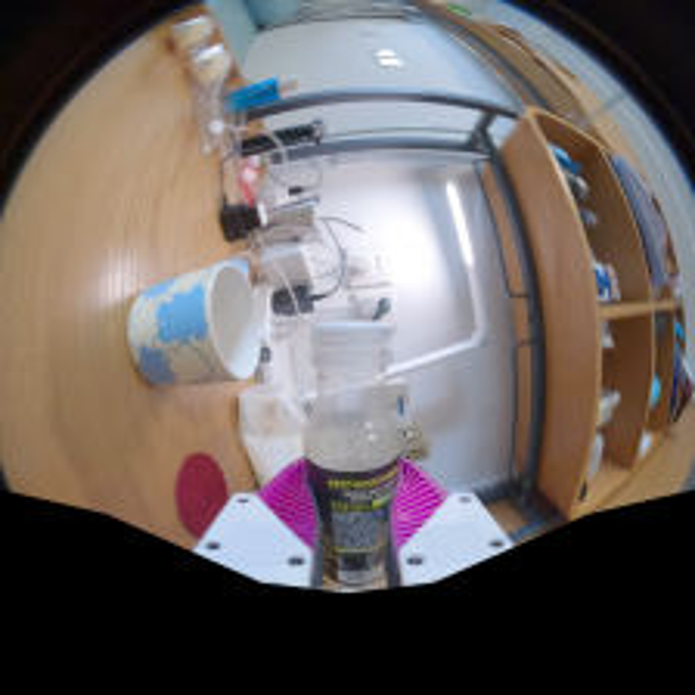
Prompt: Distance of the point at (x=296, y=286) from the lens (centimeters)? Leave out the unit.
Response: 44.5

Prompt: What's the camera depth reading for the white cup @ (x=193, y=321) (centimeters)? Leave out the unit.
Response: 13.7

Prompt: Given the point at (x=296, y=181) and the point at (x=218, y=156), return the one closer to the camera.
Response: point at (x=218, y=156)

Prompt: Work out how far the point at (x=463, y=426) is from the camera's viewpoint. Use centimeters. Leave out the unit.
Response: 55.9

